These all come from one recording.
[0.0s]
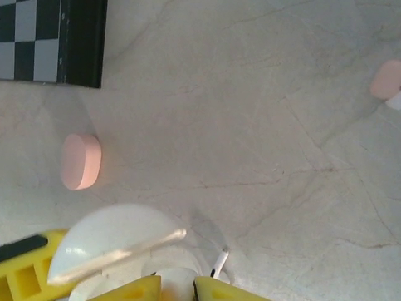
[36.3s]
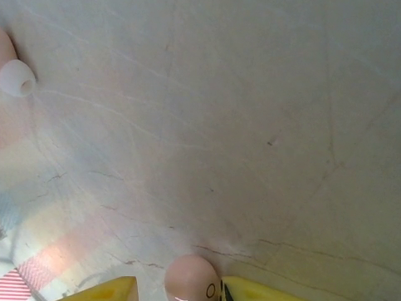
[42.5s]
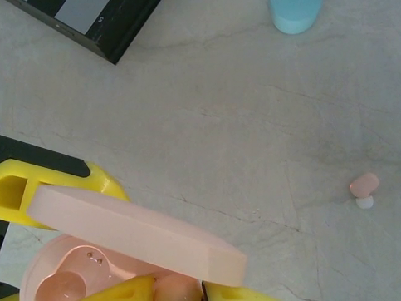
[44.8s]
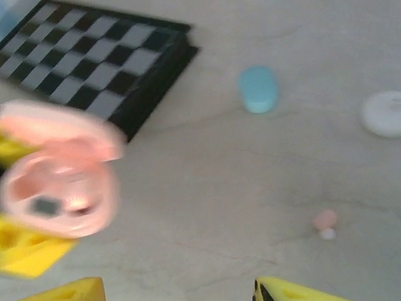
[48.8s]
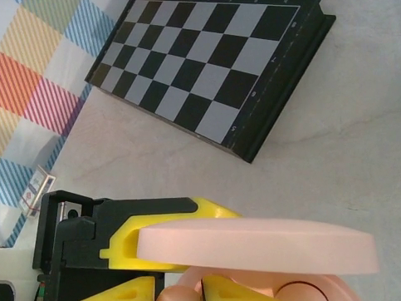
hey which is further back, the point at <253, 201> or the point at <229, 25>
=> The point at <229, 25>.
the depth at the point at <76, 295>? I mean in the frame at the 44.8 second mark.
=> 7.3 cm.
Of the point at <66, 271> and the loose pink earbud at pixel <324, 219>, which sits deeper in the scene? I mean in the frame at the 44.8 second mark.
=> The point at <66, 271>.
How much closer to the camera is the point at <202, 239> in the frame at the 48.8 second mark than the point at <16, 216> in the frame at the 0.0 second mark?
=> 36.4 cm.
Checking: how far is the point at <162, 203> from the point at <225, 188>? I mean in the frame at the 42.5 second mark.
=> 5.7 cm.
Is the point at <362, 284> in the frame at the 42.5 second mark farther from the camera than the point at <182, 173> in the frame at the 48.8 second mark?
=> Nope.
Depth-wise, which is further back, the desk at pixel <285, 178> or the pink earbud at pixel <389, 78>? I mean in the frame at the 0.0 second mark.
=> The desk.
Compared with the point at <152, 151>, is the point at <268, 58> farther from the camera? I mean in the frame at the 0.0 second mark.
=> Nope.
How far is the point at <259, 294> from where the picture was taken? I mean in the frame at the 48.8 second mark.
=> 7.6 cm.
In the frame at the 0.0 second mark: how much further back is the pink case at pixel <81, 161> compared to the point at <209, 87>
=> 5.0 cm.
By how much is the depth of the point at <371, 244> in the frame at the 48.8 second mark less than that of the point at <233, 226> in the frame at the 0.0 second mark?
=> 18.6 cm.
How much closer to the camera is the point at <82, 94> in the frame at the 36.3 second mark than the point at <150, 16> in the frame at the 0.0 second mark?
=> 19.7 cm.
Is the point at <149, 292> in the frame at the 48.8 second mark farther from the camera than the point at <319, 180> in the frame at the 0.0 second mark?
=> Nope.
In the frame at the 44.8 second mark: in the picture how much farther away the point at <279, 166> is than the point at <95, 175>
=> 20.2 cm.
